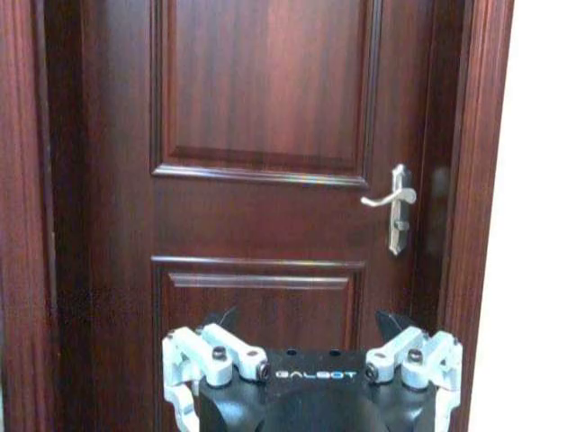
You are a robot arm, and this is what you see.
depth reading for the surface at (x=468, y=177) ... 0.51 m
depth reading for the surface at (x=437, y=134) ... 0.55 m
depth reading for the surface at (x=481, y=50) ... 0.49 m
